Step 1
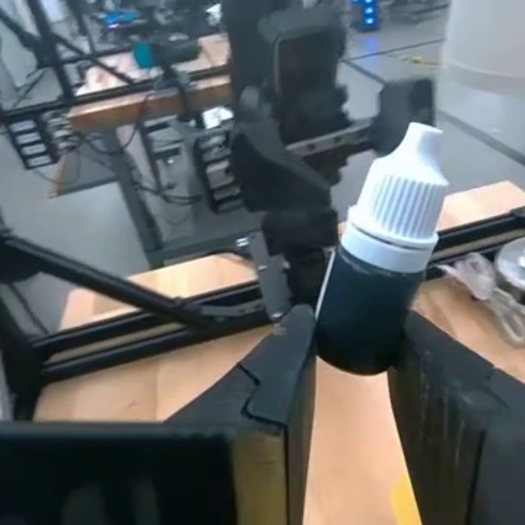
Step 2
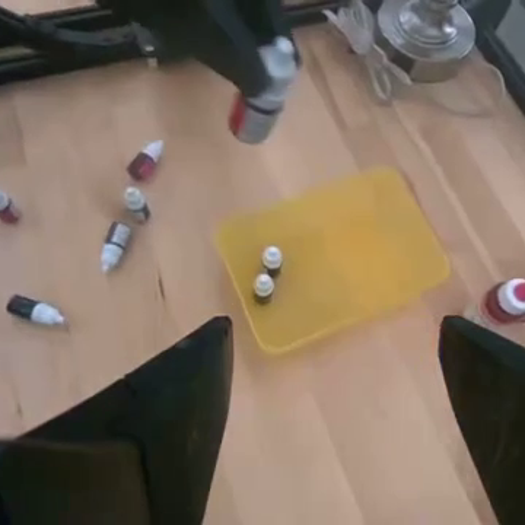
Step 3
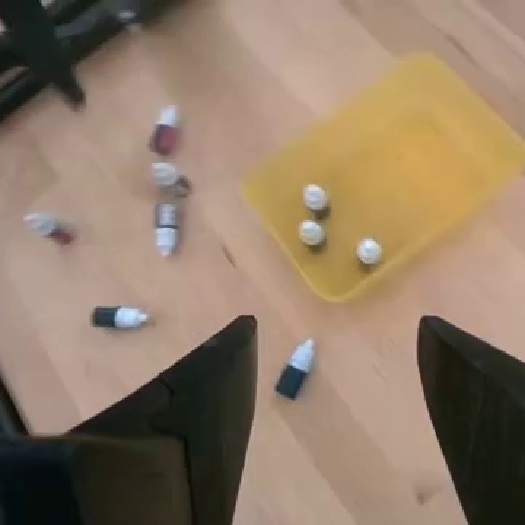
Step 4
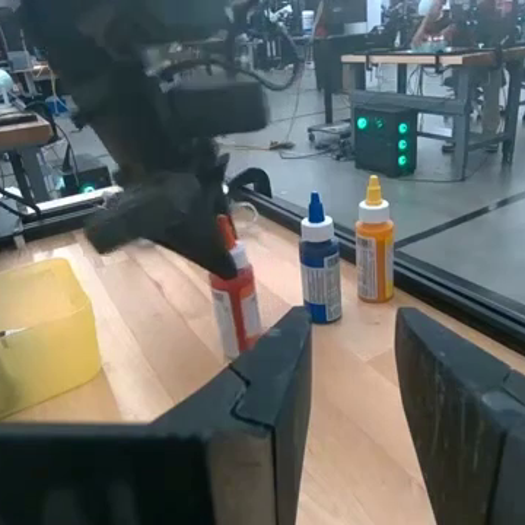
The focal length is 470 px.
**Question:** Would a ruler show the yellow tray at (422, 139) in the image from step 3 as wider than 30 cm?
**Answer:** no

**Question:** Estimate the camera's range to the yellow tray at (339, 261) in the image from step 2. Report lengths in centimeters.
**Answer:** 48.3 cm

